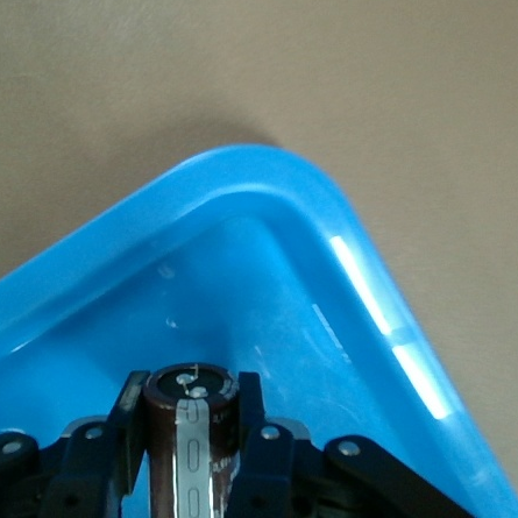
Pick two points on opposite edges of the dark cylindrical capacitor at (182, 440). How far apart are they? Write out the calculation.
True size ≈ 2.6 cm
Edge pixels: (148, 440), (238, 440)
Size in pixels = 238 − 148 = 90 px
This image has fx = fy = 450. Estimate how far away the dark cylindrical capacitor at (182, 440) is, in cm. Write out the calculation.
Distance from the camera = focal length × true size / size in pixels = 450 × 2.6 / 90 = 13.0 cm
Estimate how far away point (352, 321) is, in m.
0.156
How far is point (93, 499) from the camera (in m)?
0.085
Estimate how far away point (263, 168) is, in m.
0.129
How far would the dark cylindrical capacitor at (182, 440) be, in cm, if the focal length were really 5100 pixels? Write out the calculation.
Distance from the camera = focal length × true size / size in pixels = 5100 × 2.6 / 90 = 147.3 cm
